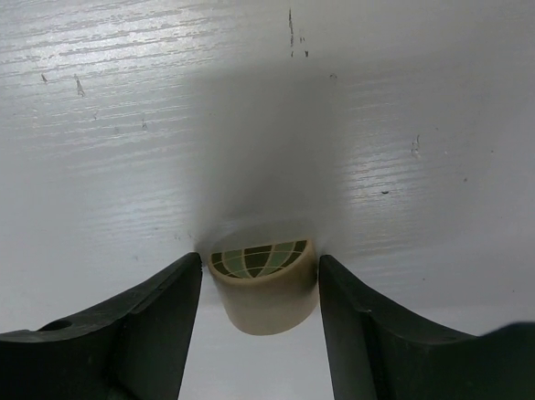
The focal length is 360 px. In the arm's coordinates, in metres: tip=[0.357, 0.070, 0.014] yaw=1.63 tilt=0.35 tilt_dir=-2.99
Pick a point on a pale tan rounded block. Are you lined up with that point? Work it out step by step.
Pale tan rounded block: pixel (267, 305)
Spot straight below the gripper: (258, 262)
Gap right in the picture ~ 0.005 m
Gap up in the picture ~ -0.003 m
Picture right, in the arm's axes = (cos(yaw), sin(yaw)) = (cos(1.63), sin(1.63)) = (-0.059, 0.998)
Picture up, in the arm's axes = (-sin(yaw), cos(yaw)) = (-0.998, -0.059)
Move = gap right * picture right + gap up * picture up = 0.005 * (-0.059, 0.998) + (-0.003) * (-0.998, -0.059) = (0.003, 0.005) m
New position = tip + move = (0.357, 0.070) + (0.003, 0.005) = (0.360, 0.075) m
Distance to move = sqrt(0.003**2 + 0.005**2) = 0.006 m
Lined up (within 0.02 m)? 0.006 < 0.02, so yes
